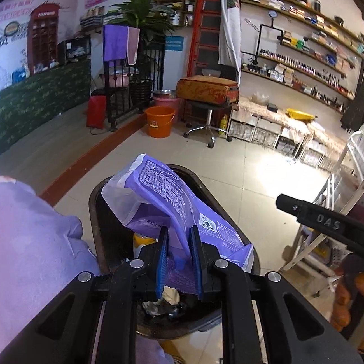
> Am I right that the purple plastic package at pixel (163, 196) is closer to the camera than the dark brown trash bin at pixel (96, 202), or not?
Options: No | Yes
Yes
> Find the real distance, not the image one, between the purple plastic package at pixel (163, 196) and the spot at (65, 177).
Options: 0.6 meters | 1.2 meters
1.2 meters
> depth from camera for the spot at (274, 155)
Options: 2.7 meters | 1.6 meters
1.6 meters
